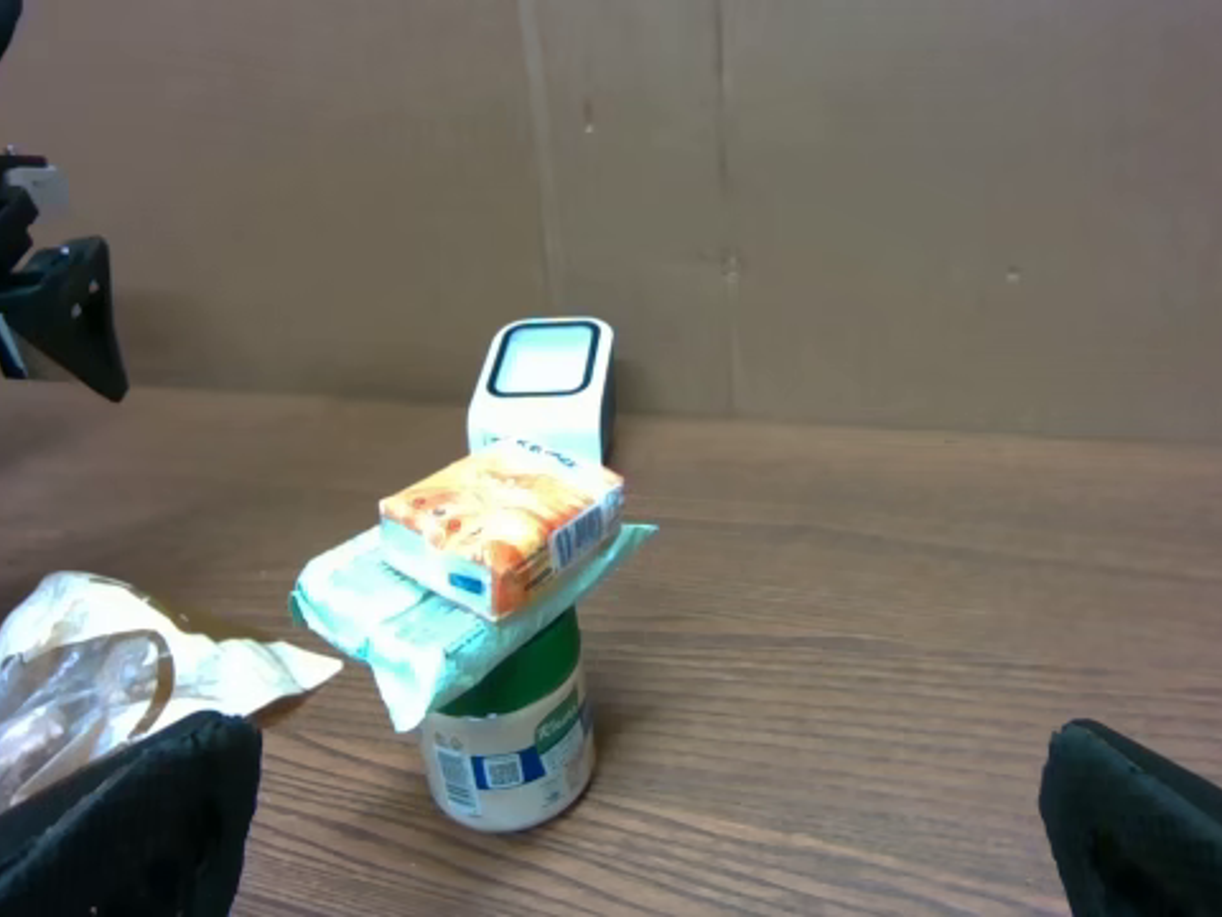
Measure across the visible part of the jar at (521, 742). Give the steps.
True size ≈ 6.9 cm
Opposite edges: (438, 805), (585, 695)
Size in pixels = √((585 − 438)² + (805 − 695)²) = 184 px
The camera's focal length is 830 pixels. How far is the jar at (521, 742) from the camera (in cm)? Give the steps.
Distance from the camera = focal length × true size / size in pixels = 830 × 6.9 / 184 = 31.1 cm
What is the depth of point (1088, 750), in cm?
8.6
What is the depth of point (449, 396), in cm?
74.4
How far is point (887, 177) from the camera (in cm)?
54.6
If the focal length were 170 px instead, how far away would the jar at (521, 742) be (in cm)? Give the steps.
Distance from the camera = focal length × true size / size in pixels = 170 × 6.9 / 184 = 6.4 cm
